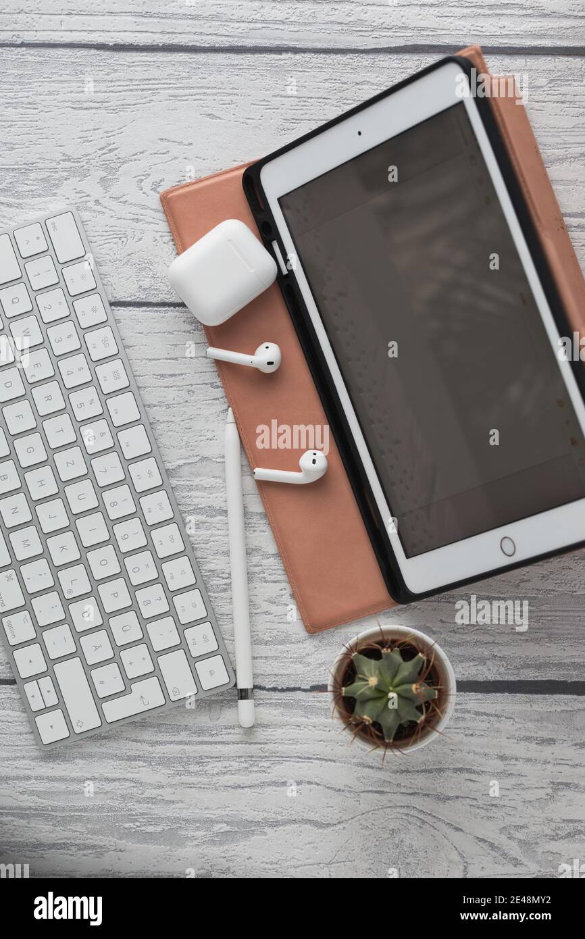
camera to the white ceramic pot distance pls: The white ceramic pot has a depth from the camera of 524 mm.
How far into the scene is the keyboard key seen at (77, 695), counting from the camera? From the lens, the keyboard key seen at (77, 695) is about 559 mm away.
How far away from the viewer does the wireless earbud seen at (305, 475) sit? From the look of it, the wireless earbud seen at (305, 475) is 555 mm from the camera.
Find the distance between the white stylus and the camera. The distance between the lens and the white stylus is 563 mm.
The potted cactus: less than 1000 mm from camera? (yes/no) yes
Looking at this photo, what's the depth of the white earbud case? From the lens, the white earbud case is about 545 mm away.
